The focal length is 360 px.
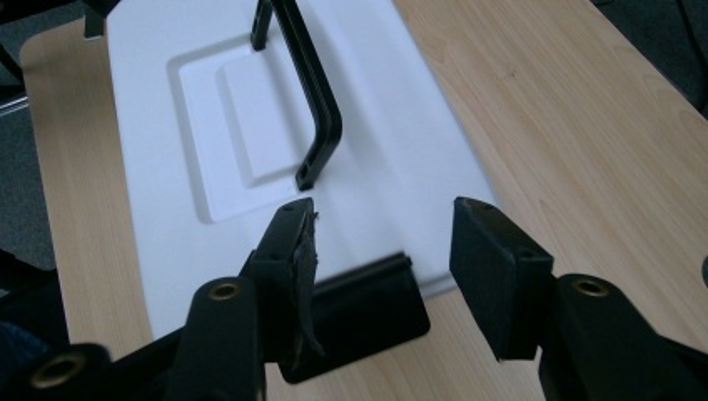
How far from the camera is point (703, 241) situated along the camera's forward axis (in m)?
0.299

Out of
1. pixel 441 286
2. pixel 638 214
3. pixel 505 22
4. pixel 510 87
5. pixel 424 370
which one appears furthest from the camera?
pixel 505 22

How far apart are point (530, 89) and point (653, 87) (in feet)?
0.390

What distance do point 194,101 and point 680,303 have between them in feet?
1.260

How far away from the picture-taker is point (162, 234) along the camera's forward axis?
187 mm

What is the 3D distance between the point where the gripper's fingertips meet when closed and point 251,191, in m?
0.102

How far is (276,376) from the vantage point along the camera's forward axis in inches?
11.08

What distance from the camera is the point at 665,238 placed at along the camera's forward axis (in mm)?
302

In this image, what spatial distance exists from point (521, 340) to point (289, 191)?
13.9cm

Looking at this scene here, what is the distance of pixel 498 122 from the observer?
1.147ft

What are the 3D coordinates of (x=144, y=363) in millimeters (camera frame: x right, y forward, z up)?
(-35, 61, -28)

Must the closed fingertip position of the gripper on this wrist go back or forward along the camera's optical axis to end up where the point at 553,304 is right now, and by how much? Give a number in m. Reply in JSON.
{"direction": "back", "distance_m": 0.045}

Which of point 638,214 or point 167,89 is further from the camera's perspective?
point 638,214

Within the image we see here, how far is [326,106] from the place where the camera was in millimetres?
151

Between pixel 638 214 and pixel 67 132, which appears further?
pixel 67 132

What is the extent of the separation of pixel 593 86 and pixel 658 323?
0.732 ft

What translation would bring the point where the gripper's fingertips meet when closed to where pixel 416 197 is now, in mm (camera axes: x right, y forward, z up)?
(23, 71, 8)

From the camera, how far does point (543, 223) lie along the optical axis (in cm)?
31.3

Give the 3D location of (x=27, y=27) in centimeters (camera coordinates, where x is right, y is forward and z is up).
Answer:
(-118.6, 131.7, 62.9)

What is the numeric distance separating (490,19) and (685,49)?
1261mm

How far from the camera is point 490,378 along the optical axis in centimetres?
27.3

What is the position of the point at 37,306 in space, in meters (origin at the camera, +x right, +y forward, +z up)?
(-0.360, 0.411, -0.121)

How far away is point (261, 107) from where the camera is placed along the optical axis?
0.681 ft

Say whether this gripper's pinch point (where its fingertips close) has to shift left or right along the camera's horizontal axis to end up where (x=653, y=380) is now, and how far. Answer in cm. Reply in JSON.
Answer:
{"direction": "right", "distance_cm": 3.1}

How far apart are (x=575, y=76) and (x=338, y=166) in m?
0.307

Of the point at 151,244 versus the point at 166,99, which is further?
the point at 166,99

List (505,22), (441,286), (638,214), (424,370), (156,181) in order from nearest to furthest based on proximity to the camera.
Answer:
(441,286) < (156,181) < (424,370) < (638,214) < (505,22)
